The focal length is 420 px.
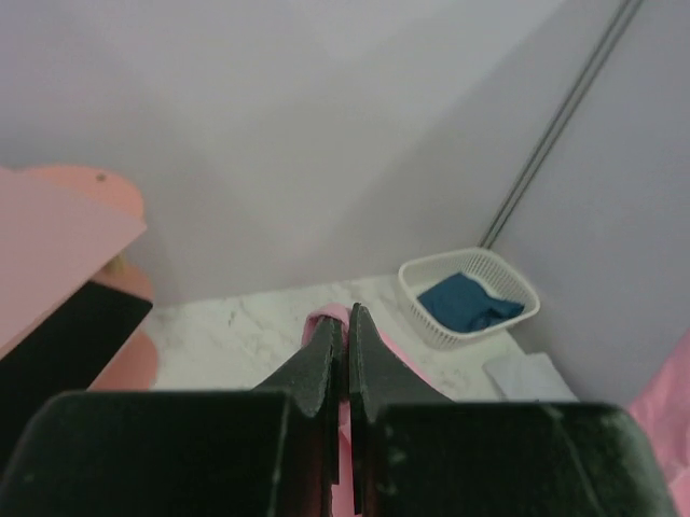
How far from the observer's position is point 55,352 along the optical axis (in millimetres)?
530

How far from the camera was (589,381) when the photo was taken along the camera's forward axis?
37.81 inches

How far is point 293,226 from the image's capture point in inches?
33.68

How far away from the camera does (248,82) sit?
2.022 ft

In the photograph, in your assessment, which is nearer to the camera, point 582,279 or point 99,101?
point 99,101

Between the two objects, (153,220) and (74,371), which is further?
(153,220)

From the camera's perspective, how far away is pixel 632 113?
0.821 m

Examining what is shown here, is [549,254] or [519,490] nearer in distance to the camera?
[519,490]

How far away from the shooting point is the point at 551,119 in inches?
37.17

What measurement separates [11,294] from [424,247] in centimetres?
86.7

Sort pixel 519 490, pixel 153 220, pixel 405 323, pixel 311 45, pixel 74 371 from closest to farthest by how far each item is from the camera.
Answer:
pixel 519 490, pixel 74 371, pixel 311 45, pixel 153 220, pixel 405 323

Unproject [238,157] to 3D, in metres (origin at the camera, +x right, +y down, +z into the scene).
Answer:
(-0.185, -0.170, 0.696)

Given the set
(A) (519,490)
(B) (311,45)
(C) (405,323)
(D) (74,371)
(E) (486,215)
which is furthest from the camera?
(E) (486,215)

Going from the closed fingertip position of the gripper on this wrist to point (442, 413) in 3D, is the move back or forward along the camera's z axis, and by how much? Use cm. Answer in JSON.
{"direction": "back", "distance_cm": 11.6}

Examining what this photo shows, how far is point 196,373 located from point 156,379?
2.65 inches

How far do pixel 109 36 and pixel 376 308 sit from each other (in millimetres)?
732

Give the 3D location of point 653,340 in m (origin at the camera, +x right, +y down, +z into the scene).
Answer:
(0.601, 0.160, 0.831)

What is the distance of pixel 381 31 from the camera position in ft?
2.119

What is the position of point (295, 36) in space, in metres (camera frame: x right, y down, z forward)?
(-0.079, -0.321, 0.599)

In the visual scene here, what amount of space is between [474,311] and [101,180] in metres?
0.828

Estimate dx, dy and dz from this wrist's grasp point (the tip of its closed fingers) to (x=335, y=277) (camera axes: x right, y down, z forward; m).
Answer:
(-0.036, 0.022, 0.878)

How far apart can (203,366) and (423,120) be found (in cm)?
62.0

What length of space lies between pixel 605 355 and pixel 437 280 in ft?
1.370

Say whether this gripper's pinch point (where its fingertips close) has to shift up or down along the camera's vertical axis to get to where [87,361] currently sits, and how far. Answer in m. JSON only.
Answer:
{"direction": "down", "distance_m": 0.110}

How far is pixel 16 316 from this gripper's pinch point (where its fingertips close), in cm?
37.5

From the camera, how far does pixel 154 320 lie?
82.9 centimetres

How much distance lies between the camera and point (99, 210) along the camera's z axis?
0.498m
